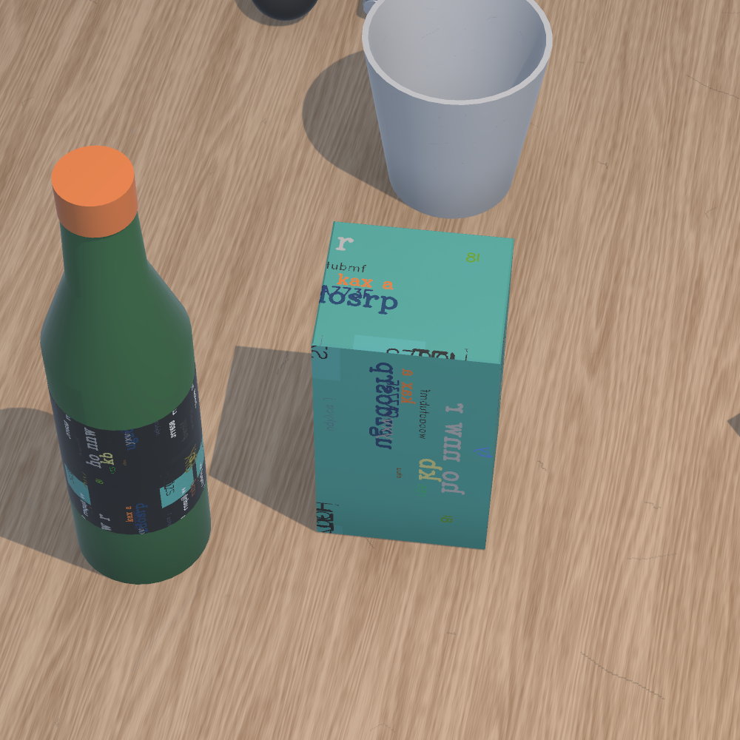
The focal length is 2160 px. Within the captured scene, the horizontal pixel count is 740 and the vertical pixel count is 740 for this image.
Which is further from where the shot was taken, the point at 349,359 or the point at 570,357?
the point at 570,357

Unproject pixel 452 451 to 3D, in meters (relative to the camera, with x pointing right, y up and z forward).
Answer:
(0.034, -0.034, 0.903)

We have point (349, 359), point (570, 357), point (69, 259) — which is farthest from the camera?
point (570, 357)

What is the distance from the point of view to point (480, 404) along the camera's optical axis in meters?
0.875

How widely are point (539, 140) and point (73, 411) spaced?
13.95 inches

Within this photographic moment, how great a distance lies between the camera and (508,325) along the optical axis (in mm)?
1038

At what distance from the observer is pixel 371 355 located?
0.858 metres

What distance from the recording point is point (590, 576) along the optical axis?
95.2 cm

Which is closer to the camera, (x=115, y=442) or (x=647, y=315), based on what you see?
(x=115, y=442)

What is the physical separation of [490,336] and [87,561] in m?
0.220

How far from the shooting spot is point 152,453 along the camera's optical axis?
2.870 ft

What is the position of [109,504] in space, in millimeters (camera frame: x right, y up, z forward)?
(-109, -56, 900)

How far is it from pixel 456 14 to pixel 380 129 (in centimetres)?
6.9

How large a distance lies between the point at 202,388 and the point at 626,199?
239 millimetres

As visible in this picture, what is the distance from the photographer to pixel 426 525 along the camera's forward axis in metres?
0.949

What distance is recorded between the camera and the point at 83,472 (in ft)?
2.917

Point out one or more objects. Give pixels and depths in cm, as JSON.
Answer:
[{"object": "cup", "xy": [460, 64], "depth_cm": 108.6}]

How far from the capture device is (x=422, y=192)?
41.94 inches
